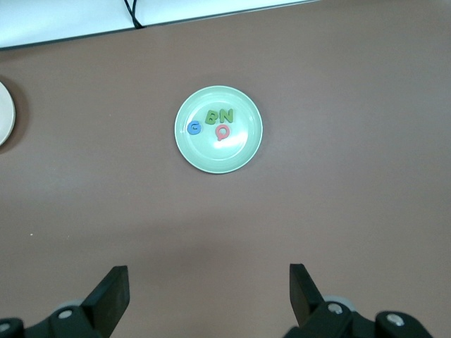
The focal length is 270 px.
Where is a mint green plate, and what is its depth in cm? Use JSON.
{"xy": [218, 120], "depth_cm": 63.4}
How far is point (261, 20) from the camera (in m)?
0.644
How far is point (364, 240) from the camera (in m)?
0.628
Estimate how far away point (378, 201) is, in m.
0.630
